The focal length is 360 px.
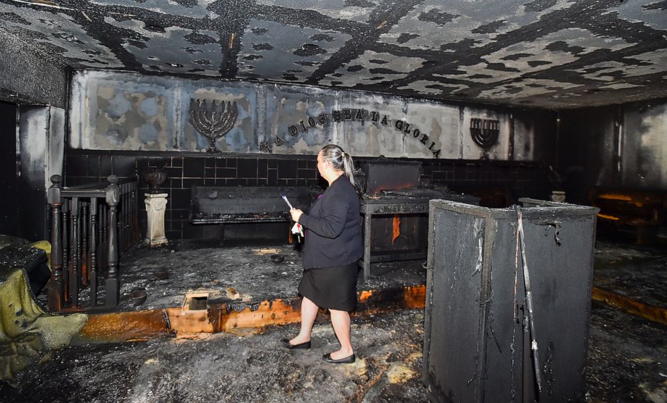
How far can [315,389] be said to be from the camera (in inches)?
99.2

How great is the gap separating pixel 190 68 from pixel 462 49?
4.05 meters

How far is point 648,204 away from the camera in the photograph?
7043 mm

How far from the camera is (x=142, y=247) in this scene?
5719mm

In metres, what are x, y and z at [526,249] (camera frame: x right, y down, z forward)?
(1.10, 0.27, 2.04)

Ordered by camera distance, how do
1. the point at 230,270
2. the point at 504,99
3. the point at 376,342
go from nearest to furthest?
the point at 376,342
the point at 230,270
the point at 504,99

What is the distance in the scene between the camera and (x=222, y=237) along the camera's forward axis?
241 inches

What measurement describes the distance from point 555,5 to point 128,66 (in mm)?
5759

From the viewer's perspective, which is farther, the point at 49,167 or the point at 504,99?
the point at 504,99

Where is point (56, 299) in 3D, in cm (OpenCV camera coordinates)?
(-245, 87, 319)

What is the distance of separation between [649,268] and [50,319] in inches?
286

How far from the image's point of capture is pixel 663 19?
11.4 feet

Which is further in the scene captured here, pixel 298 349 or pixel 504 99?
pixel 504 99

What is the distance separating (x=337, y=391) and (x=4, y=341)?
256 centimetres

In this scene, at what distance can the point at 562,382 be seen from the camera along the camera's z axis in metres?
2.18

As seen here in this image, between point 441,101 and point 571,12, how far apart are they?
457 centimetres

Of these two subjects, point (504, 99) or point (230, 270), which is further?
point (504, 99)

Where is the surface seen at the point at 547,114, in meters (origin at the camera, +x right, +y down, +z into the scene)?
(5.29, -2.16, 8.88)

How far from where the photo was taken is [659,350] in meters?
3.13

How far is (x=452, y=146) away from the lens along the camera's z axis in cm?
811

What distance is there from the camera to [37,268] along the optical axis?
3547 millimetres

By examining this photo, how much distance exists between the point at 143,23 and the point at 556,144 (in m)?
9.27

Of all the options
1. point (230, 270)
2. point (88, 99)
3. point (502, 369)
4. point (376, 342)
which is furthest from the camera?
point (88, 99)
